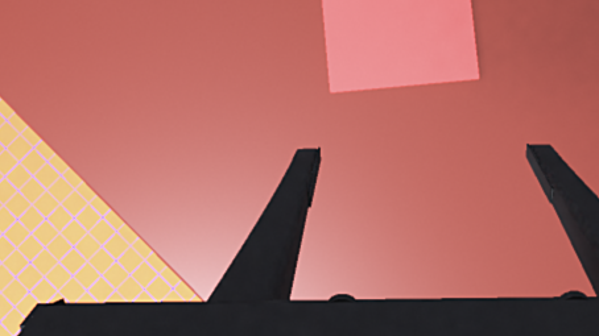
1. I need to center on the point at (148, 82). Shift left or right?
left
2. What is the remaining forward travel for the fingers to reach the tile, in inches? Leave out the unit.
8.1
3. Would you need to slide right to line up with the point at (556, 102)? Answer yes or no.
yes
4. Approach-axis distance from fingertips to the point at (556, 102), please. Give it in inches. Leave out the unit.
7.3
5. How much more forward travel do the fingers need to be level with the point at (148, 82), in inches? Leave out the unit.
7.4
